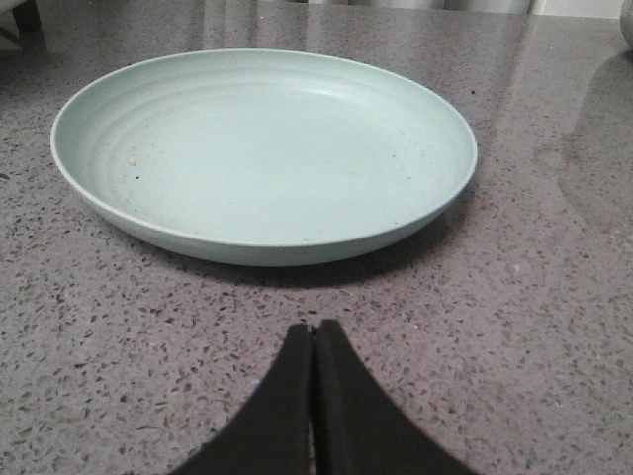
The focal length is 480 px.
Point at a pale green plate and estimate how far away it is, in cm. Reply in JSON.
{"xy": [263, 153], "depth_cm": 26.3}
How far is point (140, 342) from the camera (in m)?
0.164
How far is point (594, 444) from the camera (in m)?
0.148
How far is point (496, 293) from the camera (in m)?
0.196
